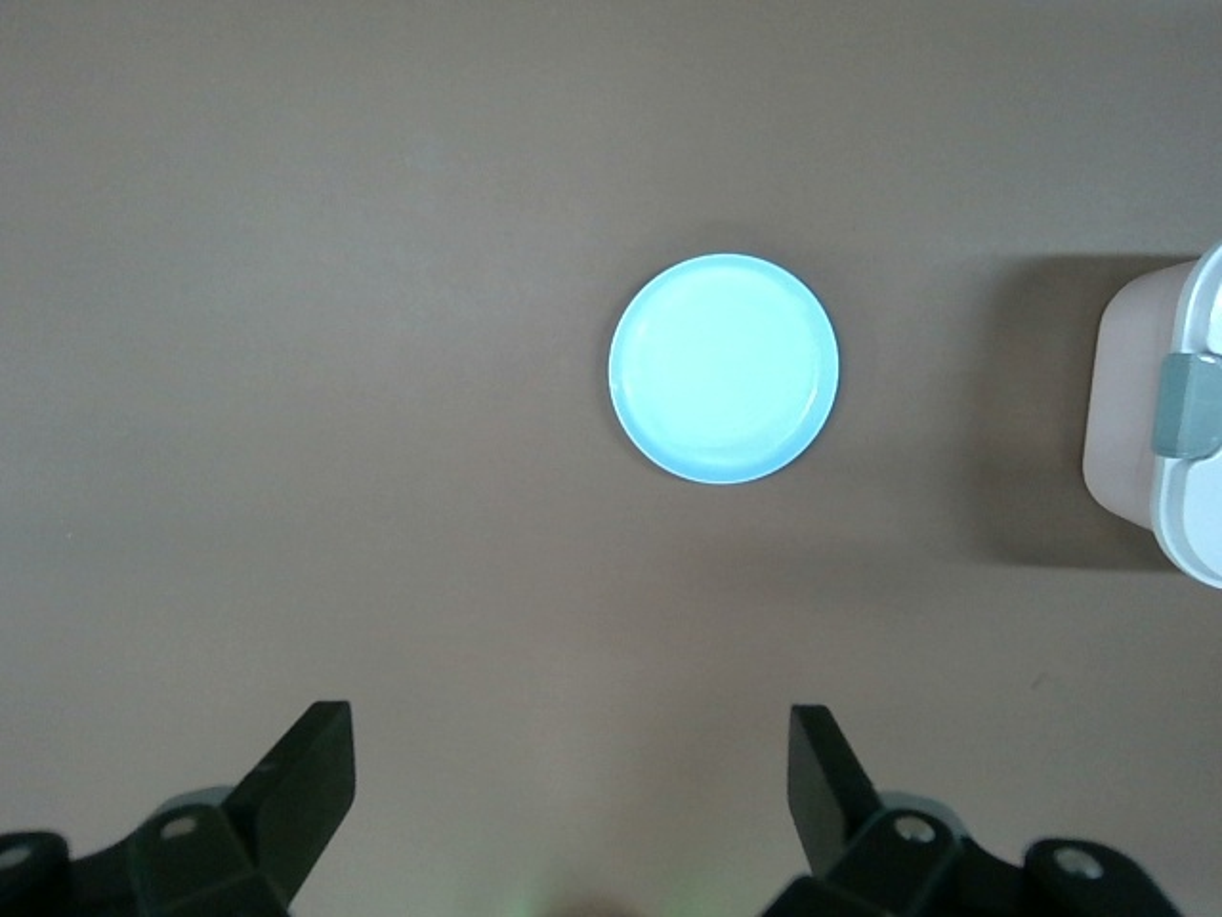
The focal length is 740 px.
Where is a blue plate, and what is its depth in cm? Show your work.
Pixel: (724, 369)
Edge pixels: (608, 369), (839, 369)
Apparent span = 839 - 608 = 231 px
Real span ≈ 18.7 cm
Distance = focal length × real span / apparent span = 740 × 18.7 / 231 = 59.9 cm
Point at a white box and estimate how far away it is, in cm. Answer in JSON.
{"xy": [1169, 449], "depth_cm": 45.9}
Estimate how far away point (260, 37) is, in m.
0.601
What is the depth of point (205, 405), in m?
0.650
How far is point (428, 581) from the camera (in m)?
0.663
